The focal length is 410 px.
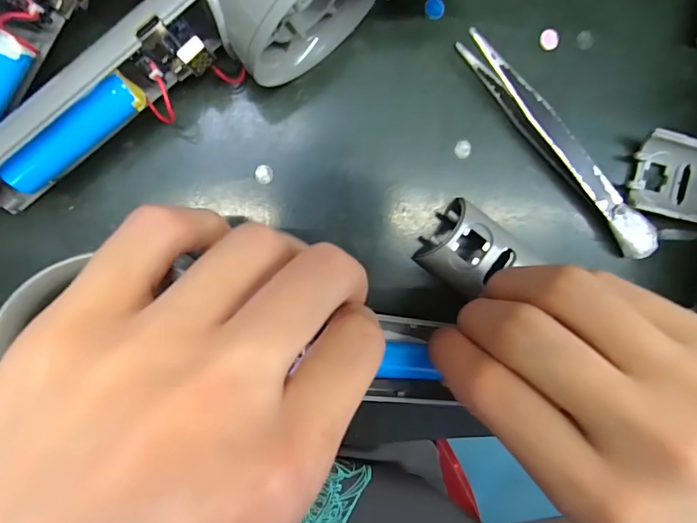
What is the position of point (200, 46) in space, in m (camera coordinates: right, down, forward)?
(-0.048, -0.069, 0.131)

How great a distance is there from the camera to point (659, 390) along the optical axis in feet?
0.352

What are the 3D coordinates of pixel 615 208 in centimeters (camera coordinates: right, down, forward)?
(11.8, -2.3, 18.0)

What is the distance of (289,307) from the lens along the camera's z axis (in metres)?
0.094

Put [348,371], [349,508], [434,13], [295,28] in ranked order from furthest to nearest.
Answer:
[349,508]
[434,13]
[295,28]
[348,371]

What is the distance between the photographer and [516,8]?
0.175 metres

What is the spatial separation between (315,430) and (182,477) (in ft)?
0.087

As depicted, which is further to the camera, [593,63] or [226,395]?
[593,63]

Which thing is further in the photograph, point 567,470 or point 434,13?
point 434,13

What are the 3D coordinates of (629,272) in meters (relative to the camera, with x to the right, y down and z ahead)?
(0.157, 0.006, 0.228)

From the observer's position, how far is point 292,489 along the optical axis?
0.260ft

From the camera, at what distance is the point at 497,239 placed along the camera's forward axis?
167 millimetres

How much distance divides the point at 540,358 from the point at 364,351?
0.049 m

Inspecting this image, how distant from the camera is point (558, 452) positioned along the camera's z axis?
110mm

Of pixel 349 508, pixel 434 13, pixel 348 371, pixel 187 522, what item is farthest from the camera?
pixel 349 508

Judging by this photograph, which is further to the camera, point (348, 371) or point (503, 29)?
point (503, 29)

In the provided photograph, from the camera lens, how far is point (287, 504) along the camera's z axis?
0.258ft

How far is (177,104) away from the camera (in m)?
0.160

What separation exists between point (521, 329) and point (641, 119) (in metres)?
0.138

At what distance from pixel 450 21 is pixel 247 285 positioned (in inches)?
5.72

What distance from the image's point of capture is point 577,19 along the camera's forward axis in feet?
0.578

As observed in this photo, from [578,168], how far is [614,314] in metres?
0.084

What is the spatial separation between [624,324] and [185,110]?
17.0 centimetres
